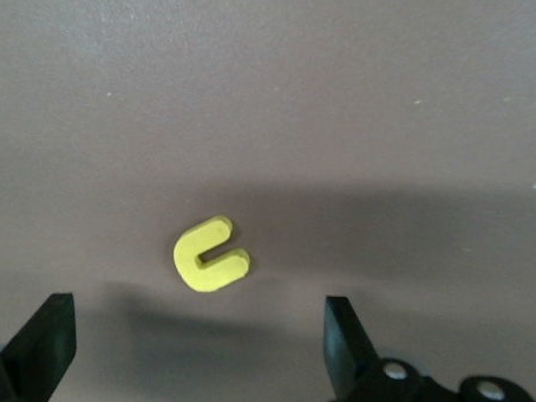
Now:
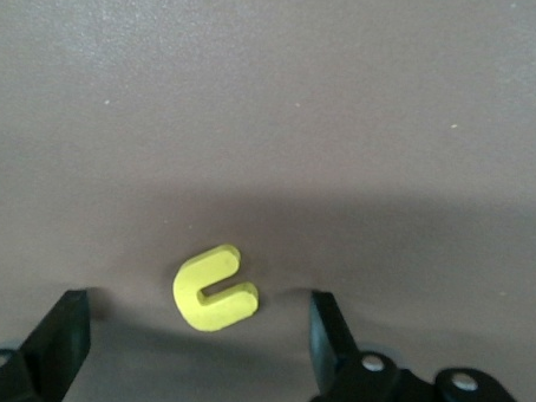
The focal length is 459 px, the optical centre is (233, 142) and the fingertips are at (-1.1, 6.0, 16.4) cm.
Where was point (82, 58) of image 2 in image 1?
[85, 56]
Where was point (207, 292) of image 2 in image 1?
[204, 258]
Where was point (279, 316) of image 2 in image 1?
[269, 278]
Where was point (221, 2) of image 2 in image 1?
[205, 1]
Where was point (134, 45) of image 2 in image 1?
[130, 43]
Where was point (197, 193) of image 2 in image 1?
[192, 171]
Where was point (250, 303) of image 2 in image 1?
[242, 265]
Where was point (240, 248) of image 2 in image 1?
[231, 219]
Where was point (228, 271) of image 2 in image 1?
[221, 238]
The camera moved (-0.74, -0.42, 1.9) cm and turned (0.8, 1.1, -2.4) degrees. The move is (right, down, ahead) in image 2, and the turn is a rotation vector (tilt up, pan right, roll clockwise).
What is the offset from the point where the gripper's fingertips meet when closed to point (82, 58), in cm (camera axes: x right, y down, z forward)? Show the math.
In image 1: (85, 56)
Lens distortion: small
Without the rotation = (85, 56) rotated by (-0.8, -1.1, 2.4) degrees = (79, 56)
Parallax in x = 79 - 82 = -3 px, too small to triangulate
Depth ≈ 15.1 cm
Right of the camera = (x - centre x) × depth / focal length = (82 - 233) × 15.1 / 459 = -5.0 cm
Down from the camera = (y - centre y) × depth / focal length = (58 - 142) × 15.1 / 459 = -2.8 cm
Offset = (right, down, depth) - fingertips = (-5.0, -2.8, 15.1) - (-1.1, 6.0, 16.4) = (-3.9, -8.8, -1.3) cm
Between the fingers? no
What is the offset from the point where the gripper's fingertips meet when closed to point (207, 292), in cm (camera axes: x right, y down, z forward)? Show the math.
In image 1: (204, 258)
Lens distortion: small
Without the rotation = (204, 258) rotated by (-0.8, -1.1, 2.4) degrees = (190, 264)
Parallax in y = 264 - 292 = -28 px
Pixels from centre = 264 - 142 = 122 px
Depth = (focal length × move down - pixels from centre × move ahead) / parallax = (459 × (-0.42) - 122 × 1.9) / (-28) = (-192.78 - 231.8) / (-28) = -424.58 / (-28) = 15.2 cm
Right of the camera = (x - centre x) × depth / focal length = (207 - 233) × 15.2 / 459 = -0.9 cm
Down from the camera = (y - centre y) × depth / focal length = (292 - 142) × 15.2 / 459 = 5.0 cm
Offset = (right, down, depth) - fingertips = (-0.9, 5.0, 15.2) - (-1.1, 6.0, 16.4) = (0.2, -1.0, -1.2) cm
Between the fingers? maybe
